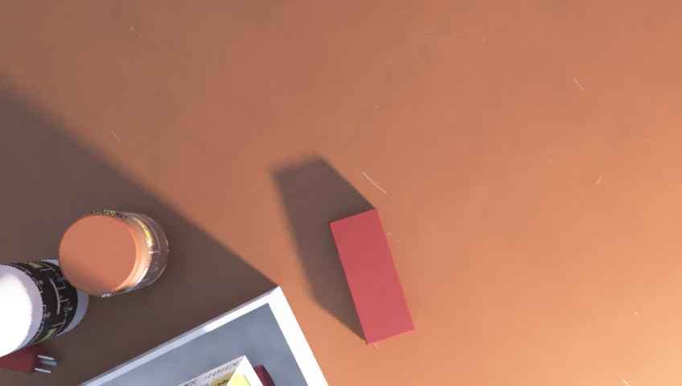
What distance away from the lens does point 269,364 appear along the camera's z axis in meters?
0.967

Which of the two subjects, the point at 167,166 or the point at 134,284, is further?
the point at 167,166

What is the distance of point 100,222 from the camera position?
0.839 meters

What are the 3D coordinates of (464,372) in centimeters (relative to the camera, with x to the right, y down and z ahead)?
(12.3, 18.0, 97.0)

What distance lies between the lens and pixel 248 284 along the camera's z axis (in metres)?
0.973

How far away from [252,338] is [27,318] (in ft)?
0.820

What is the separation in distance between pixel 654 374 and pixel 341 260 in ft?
1.098

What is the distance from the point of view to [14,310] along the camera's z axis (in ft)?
2.529

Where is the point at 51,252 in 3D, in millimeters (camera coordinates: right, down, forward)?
(-290, 59, 974)

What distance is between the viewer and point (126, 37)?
98.3 centimetres

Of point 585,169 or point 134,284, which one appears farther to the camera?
point 585,169

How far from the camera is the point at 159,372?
966 mm

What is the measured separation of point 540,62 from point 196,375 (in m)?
0.468

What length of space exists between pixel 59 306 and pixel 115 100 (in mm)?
226

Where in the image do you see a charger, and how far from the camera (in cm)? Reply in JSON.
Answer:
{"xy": [26, 360], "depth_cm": 93.2}

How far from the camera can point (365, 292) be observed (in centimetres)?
94.2

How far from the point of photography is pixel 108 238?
0.838 m
